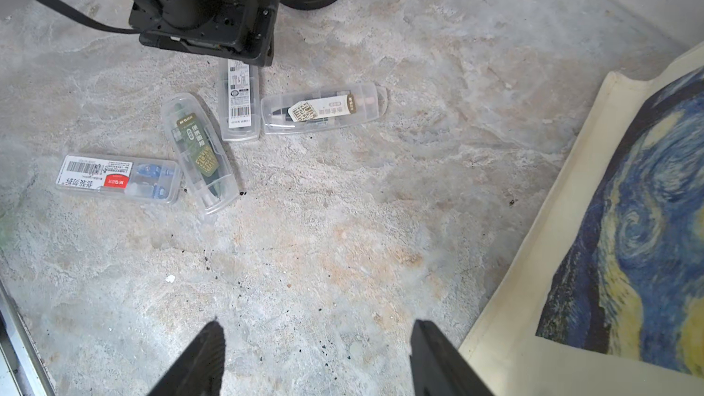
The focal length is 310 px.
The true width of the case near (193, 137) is 4.8 cm.
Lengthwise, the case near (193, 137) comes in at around 14.4 cm.
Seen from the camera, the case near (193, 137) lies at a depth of 35.6 cm.
